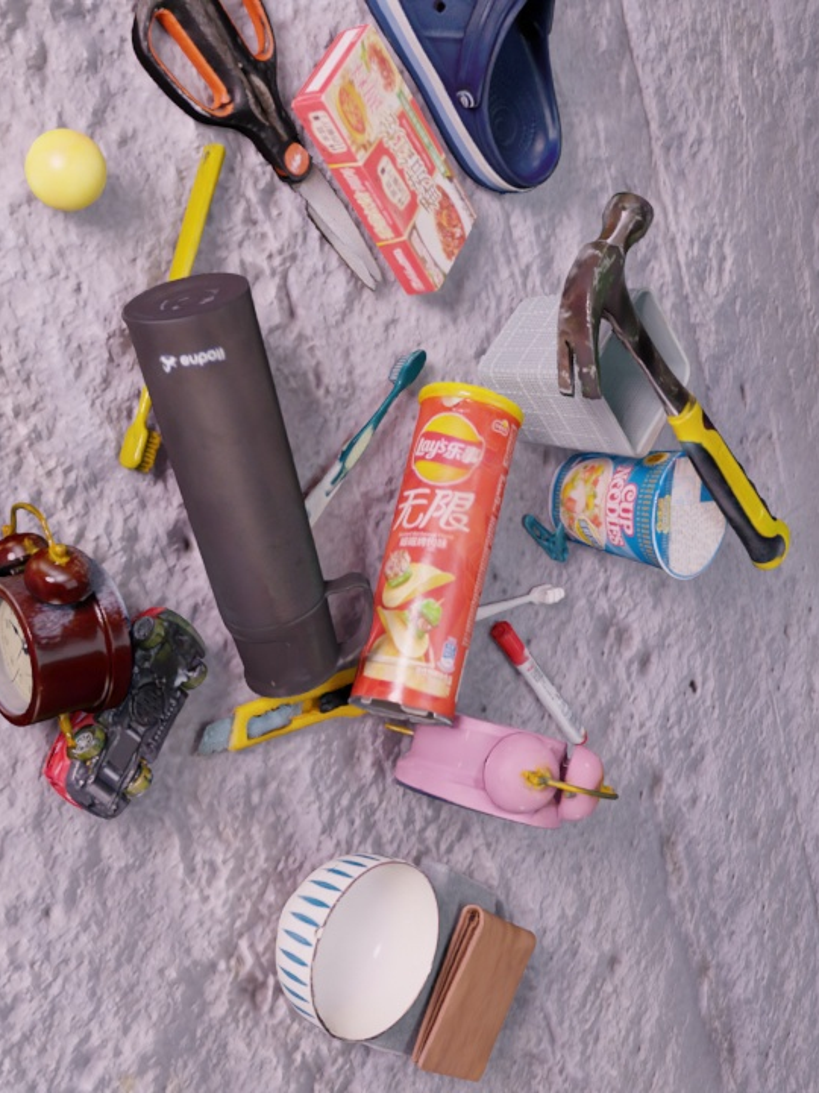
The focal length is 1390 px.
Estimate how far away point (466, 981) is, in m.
0.98
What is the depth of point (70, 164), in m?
0.68
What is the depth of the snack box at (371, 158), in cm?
86.9
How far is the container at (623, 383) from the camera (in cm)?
97.5
